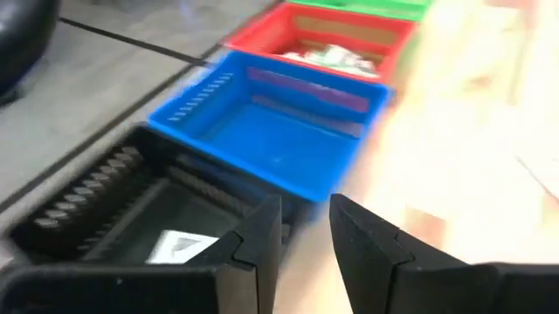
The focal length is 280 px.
Query: Tell me the gap between the fingertips and the black bin at (104, 217). (Unit: cm) Tell me briefly.
Result: Distance from the claw tips to the black bin at (104, 217) is estimated at 17.5 cm.
